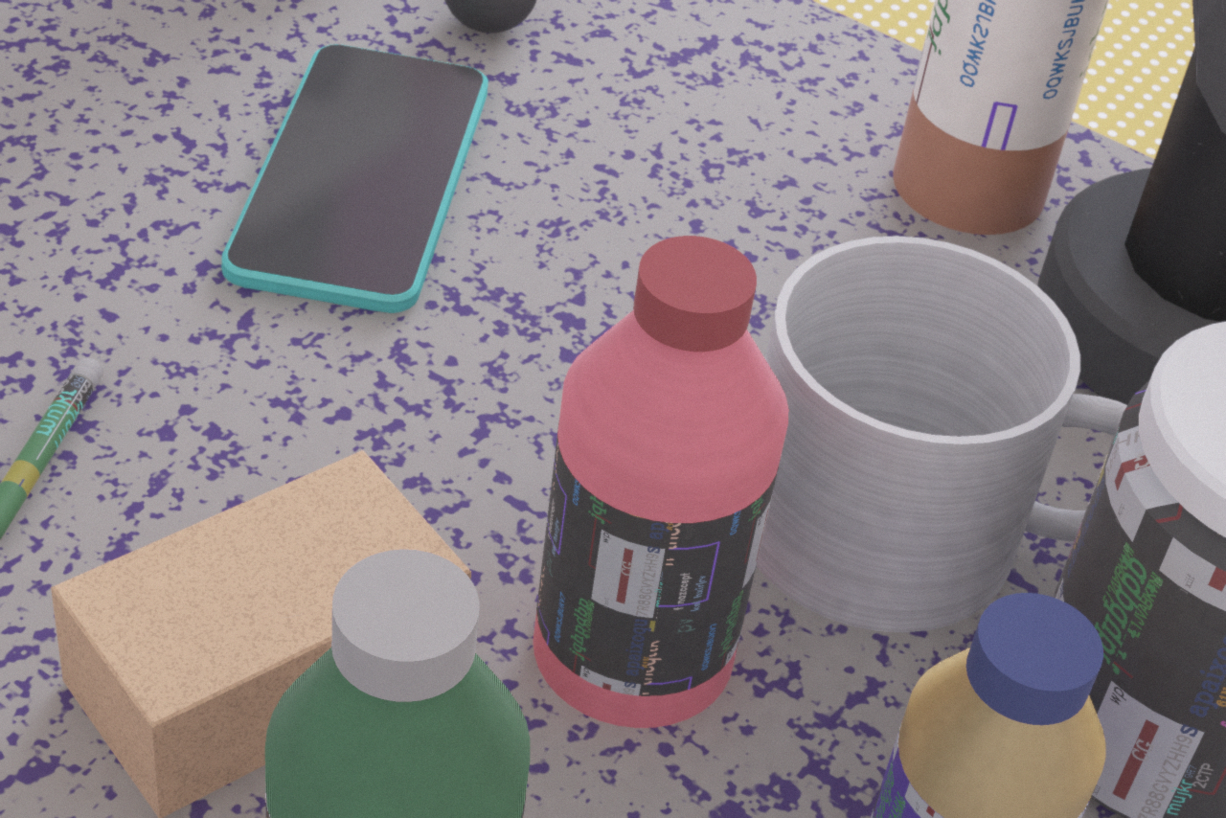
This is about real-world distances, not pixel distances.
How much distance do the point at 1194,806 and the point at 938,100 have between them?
291 millimetres

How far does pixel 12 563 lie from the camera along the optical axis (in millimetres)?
623

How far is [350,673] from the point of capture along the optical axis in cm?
42.3

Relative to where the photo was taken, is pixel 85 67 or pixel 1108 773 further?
pixel 85 67

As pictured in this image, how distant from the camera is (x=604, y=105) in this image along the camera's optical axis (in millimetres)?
821

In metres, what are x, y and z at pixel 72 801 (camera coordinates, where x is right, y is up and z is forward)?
(-0.147, -0.107, 0.565)

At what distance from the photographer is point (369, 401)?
2.258 ft

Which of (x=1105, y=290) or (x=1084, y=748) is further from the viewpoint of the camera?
(x=1105, y=290)

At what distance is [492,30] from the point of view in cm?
83.6

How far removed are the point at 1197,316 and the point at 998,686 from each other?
26.6 centimetres

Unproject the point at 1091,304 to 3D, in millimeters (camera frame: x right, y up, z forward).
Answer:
(164, 36, 712)

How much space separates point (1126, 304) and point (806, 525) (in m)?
0.16

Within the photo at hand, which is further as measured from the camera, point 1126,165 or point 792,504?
point 1126,165

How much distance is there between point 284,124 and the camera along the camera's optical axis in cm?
77.8

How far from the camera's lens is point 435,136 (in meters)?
0.78

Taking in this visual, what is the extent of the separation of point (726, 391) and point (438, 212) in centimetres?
24.8

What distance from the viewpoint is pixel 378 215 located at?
2.445ft
